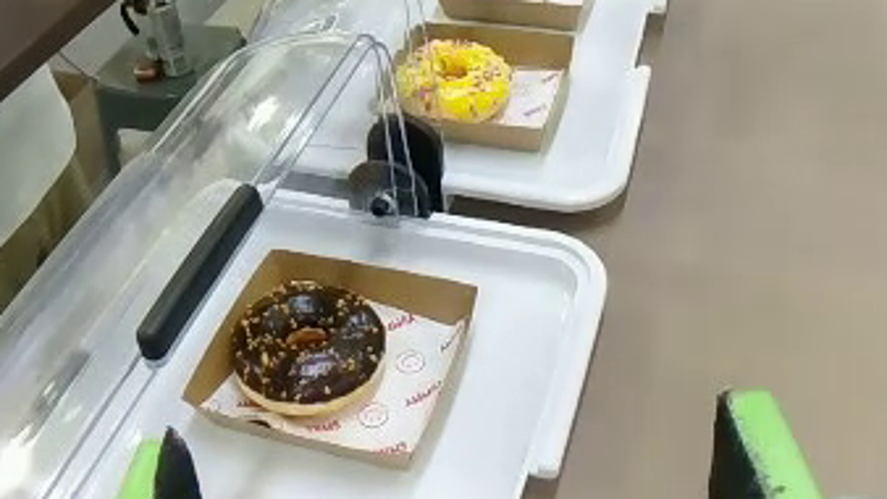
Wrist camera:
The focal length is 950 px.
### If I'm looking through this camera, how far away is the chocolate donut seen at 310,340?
About 55.6 centimetres from the camera.

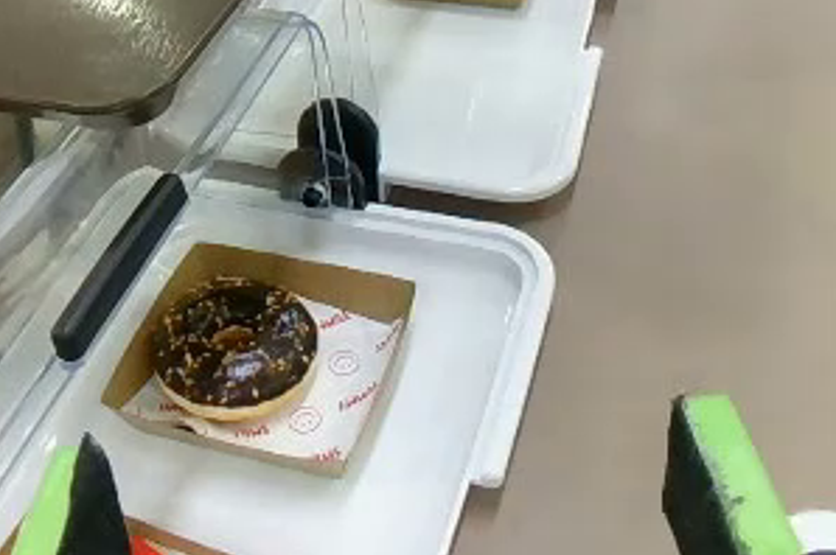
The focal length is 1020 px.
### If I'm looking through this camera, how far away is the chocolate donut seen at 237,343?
About 55.5 centimetres from the camera.

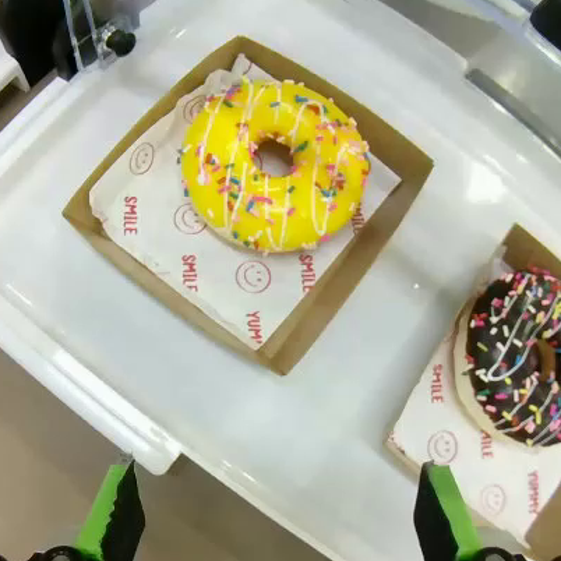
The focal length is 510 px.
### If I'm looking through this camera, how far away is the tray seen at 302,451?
About 24.4 centimetres from the camera.

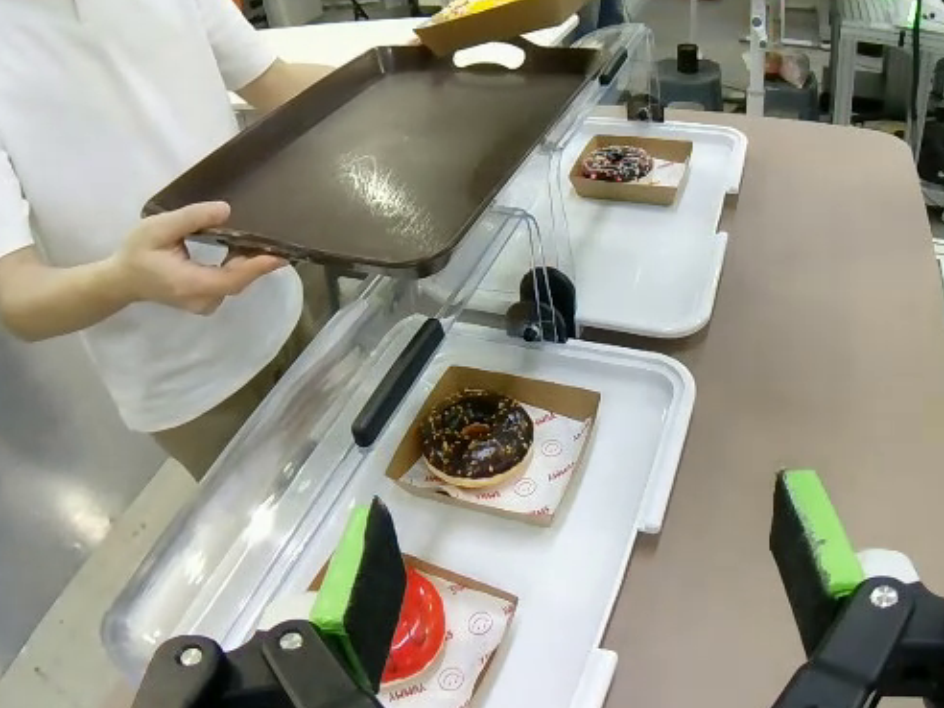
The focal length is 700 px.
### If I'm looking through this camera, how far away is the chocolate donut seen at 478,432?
About 55.5 centimetres from the camera.

